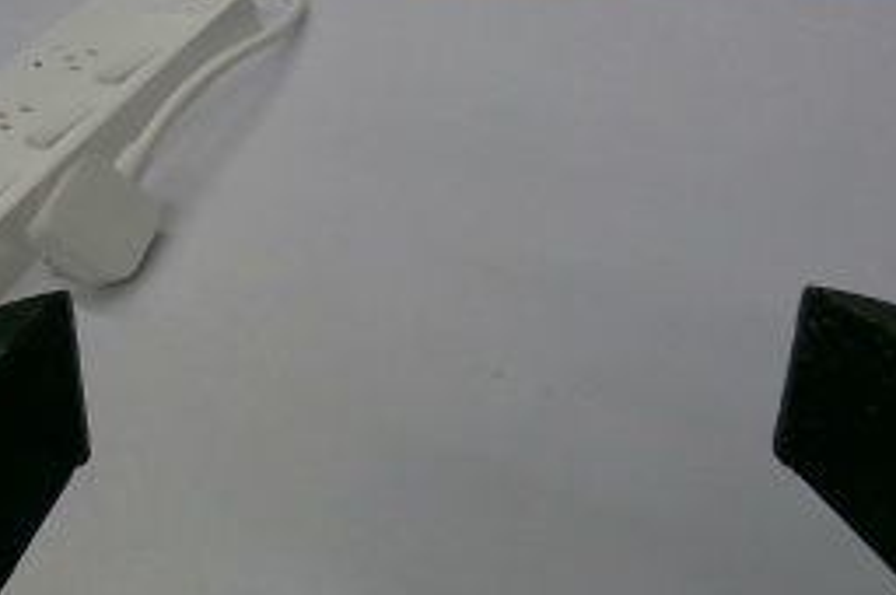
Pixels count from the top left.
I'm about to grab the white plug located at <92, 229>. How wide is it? 3.5 centimeters
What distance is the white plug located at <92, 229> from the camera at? 25.3 centimeters
